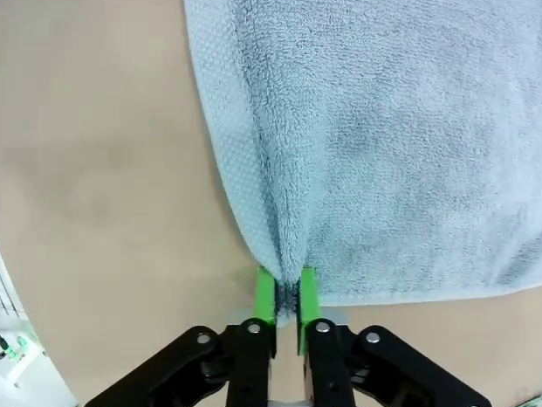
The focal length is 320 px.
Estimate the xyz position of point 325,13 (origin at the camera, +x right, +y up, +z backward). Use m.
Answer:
(0.022, 0.078, -0.113)

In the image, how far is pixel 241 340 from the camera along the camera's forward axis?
0.318ft

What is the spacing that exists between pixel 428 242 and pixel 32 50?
0.229m

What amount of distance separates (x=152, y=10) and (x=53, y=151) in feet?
0.281

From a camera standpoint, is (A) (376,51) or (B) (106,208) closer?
(A) (376,51)

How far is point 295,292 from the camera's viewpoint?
5.52 inches

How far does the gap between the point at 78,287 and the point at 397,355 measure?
0.574ft

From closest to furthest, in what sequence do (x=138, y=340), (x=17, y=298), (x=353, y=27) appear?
1. (x=353, y=27)
2. (x=138, y=340)
3. (x=17, y=298)

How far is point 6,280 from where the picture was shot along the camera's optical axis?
13.10 inches

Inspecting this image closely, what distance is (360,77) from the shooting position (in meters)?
0.122

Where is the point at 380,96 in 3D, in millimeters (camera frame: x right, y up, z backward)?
(46, 46, -125)

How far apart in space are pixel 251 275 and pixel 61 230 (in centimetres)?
11.0

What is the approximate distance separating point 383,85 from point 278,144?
5.2 cm

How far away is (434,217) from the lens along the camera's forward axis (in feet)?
0.470

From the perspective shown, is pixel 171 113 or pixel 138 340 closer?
pixel 171 113

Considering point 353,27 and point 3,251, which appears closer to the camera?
point 353,27

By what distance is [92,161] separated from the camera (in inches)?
5.38

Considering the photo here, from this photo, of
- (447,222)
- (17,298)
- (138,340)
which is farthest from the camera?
(17,298)

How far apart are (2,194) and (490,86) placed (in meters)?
0.276

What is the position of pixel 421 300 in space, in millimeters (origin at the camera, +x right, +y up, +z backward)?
(86, -55, -161)

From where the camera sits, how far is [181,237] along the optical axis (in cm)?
14.9

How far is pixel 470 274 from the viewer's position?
0.510ft

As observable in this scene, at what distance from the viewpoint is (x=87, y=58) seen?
11.9 cm
